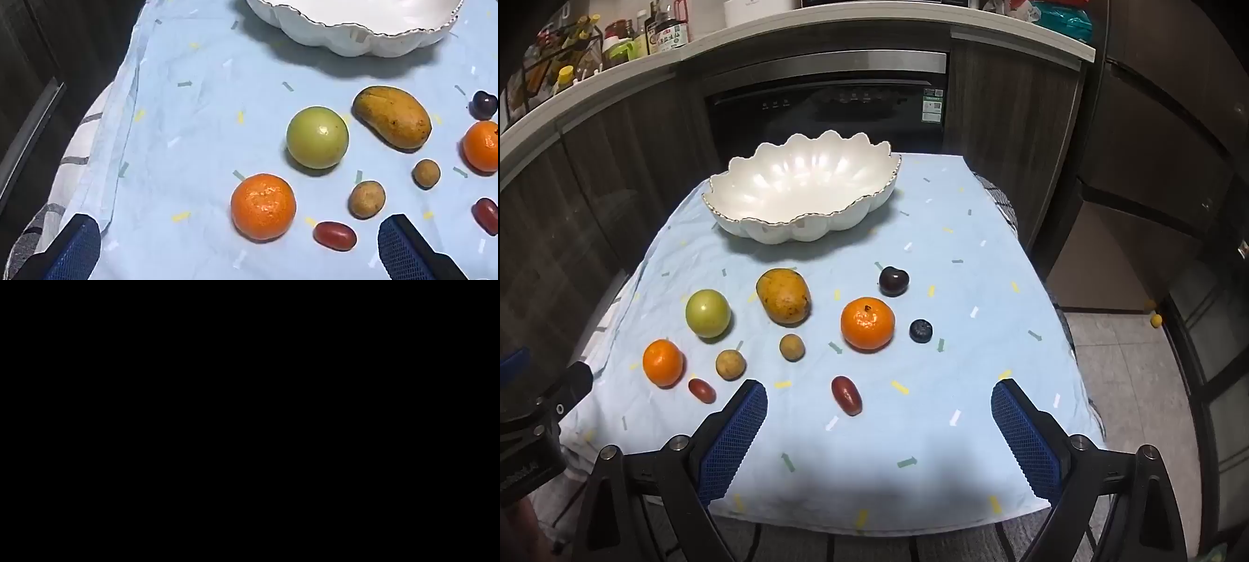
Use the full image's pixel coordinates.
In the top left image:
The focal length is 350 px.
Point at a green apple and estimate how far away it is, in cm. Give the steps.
Pixel: (317, 137)
Edges: (287, 129), (348, 146)
Size in pixels = √((348 - 287)² + (146 - 129)²) = 63 px
Actual size ≈ 4.8 cm
Depth = focal length · actual size / size in pixels = 350 · 4.8 / 63 = 26.7 cm
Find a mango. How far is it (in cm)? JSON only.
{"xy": [391, 116], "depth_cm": 26.9}
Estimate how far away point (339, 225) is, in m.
0.226
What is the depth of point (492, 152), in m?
0.235
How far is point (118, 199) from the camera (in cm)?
26.2
